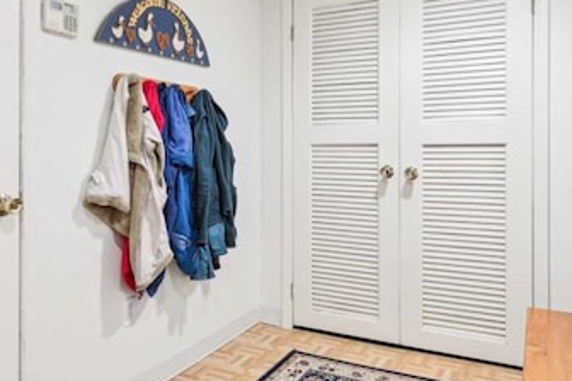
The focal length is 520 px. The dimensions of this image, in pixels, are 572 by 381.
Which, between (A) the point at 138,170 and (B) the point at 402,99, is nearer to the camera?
(A) the point at 138,170

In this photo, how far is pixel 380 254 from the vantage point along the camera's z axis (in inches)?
122

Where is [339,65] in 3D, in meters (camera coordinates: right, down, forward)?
(0.32, -0.77, 3.13)

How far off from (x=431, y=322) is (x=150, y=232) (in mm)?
1684

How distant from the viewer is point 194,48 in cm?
262

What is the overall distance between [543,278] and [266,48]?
2.07 metres

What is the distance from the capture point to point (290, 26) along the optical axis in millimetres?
3246

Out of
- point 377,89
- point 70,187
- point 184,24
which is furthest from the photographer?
point 377,89

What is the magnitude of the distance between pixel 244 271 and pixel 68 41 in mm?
1782

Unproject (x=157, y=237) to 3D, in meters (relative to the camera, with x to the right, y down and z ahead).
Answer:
(-0.57, 0.20, 2.27)

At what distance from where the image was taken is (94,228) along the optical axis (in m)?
2.12

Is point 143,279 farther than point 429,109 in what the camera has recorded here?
No

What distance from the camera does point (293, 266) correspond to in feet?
11.0

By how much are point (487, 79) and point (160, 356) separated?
7.22 ft

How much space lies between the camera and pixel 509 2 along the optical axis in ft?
8.93

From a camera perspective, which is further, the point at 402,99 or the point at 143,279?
the point at 402,99

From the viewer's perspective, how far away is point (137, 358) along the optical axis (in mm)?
2384

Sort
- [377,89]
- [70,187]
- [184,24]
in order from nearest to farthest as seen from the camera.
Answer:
1. [70,187]
2. [184,24]
3. [377,89]

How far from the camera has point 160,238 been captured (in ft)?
7.48

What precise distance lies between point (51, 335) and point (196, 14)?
1.72 metres

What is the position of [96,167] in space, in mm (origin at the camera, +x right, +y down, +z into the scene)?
(-790, -97, 2101)

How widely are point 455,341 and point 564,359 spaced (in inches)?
49.9

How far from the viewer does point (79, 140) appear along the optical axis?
6.63ft
